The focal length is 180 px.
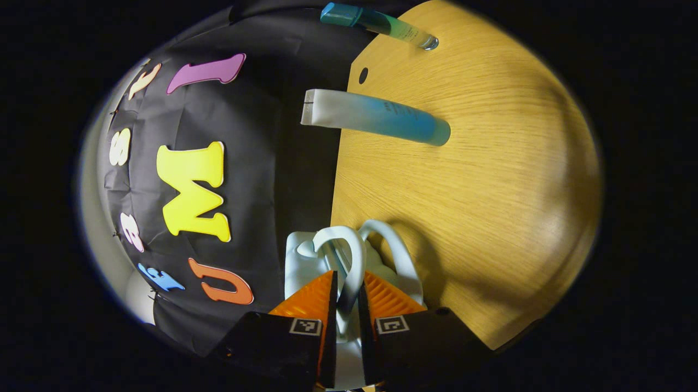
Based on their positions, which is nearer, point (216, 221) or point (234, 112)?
point (234, 112)

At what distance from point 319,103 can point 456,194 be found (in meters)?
0.127

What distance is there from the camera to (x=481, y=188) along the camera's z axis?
99 mm

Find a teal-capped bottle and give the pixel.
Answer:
[382,23]

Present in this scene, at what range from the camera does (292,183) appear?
0.464m

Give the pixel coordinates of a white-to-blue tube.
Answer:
[376, 117]

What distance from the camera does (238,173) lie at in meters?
0.413

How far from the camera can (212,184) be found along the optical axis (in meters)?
0.395

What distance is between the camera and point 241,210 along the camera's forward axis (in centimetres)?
44.3

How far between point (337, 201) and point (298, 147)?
0.650 feet

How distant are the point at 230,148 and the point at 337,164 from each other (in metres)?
0.316

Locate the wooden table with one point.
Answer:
[480, 179]

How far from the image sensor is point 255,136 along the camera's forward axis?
1.303 ft

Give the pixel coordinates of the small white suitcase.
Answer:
[301, 260]

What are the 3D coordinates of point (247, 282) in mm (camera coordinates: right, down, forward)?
(-392, 379, 513)

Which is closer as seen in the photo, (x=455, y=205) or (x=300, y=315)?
(x=300, y=315)

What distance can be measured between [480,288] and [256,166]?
1.697 feet

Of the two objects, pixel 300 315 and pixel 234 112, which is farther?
pixel 234 112

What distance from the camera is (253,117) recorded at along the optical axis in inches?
14.90

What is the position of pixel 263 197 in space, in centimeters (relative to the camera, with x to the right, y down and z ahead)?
(-24.3, 0.6, 45.1)

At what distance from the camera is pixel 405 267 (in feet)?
0.423
